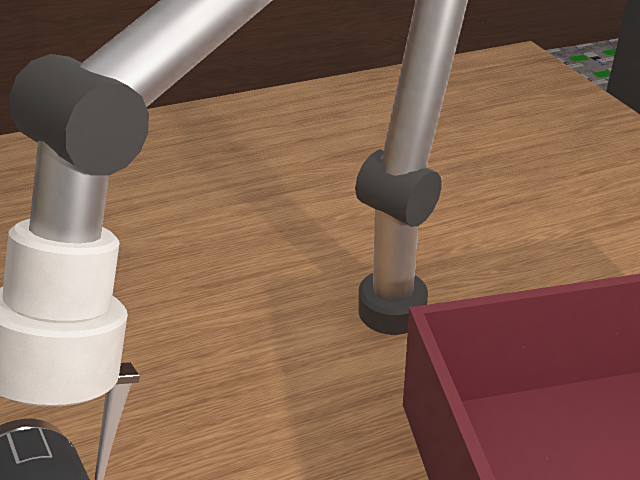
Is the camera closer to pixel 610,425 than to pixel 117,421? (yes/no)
No.
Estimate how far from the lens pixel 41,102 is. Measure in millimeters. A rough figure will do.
397 mm.
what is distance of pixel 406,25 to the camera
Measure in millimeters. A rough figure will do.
2924 mm.
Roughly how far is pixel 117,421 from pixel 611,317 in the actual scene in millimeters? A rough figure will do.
415 mm.
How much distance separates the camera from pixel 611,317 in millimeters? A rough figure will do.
639 mm.
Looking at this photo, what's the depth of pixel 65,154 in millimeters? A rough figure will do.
395 mm.
